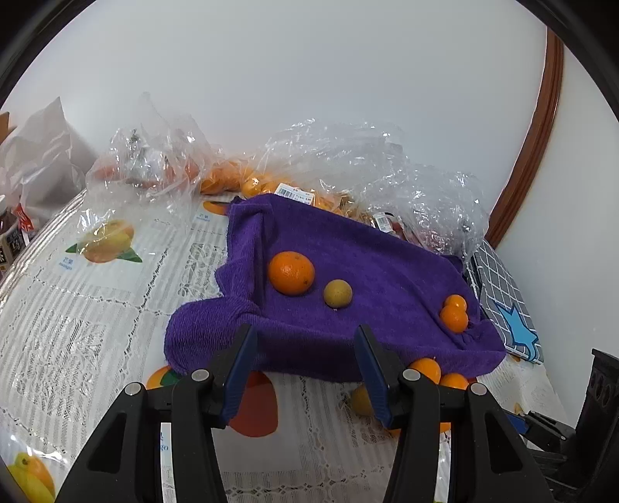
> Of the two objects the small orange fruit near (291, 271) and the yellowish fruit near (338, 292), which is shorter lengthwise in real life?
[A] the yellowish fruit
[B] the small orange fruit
A
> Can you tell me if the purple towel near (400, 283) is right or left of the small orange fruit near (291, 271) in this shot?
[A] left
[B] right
B
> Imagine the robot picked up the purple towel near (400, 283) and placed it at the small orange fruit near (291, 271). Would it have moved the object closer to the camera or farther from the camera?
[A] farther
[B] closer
B
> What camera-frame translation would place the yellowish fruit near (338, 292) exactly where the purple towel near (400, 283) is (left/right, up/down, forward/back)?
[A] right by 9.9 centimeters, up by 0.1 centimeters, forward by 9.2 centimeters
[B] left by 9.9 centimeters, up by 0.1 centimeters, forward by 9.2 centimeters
A
